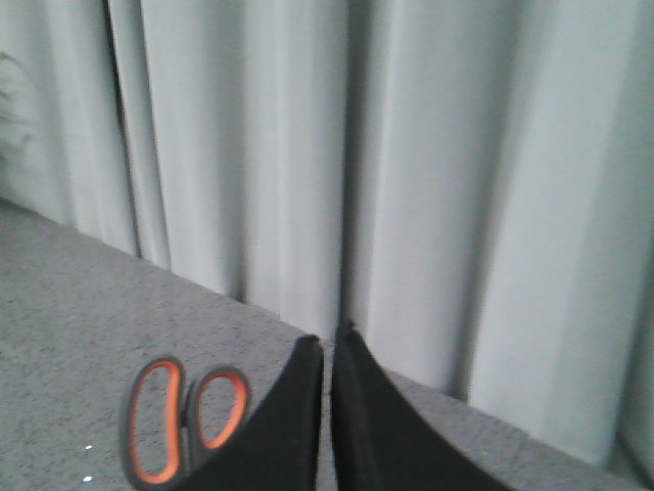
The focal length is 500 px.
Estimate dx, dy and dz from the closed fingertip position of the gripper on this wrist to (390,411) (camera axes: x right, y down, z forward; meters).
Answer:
(0.009, -0.004, -0.039)

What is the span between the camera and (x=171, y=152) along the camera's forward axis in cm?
60.6

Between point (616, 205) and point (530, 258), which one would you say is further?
point (530, 258)

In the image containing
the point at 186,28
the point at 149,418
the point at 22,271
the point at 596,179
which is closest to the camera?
the point at 596,179

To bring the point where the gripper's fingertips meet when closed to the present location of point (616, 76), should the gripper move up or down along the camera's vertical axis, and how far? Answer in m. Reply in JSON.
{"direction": "up", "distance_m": 0.134}

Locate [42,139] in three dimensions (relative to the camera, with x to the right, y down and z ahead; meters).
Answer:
(-0.424, -0.140, 0.743)

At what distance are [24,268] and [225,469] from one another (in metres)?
0.72

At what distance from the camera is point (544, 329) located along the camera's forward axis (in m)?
0.43

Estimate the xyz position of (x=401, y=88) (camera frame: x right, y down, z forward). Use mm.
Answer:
(58, -120, 411)

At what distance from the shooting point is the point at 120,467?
40.1 cm

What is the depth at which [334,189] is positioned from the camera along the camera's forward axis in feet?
1.66

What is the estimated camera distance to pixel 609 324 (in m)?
0.40

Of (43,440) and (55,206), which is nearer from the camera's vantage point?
(43,440)

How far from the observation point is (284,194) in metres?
0.52

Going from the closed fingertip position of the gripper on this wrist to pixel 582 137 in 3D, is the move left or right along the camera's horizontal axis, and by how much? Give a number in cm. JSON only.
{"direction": "right", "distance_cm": 17.6}

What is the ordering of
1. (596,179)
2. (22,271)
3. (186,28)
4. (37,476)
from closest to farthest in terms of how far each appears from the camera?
(596,179) → (37,476) → (186,28) → (22,271)

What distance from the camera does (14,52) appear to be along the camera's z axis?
697 mm

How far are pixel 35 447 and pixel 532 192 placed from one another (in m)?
0.45

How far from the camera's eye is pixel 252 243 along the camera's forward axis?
631mm

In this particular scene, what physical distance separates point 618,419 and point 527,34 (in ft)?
1.12

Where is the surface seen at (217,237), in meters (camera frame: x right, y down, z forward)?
(-0.142, 0.004, 0.622)

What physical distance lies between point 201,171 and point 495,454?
42.4 cm

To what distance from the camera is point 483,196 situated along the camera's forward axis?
1.476ft

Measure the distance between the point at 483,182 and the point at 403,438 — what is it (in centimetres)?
40.1

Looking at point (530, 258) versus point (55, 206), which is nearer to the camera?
point (530, 258)

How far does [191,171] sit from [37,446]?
0.32 meters

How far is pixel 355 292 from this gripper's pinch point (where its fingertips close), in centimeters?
45.0
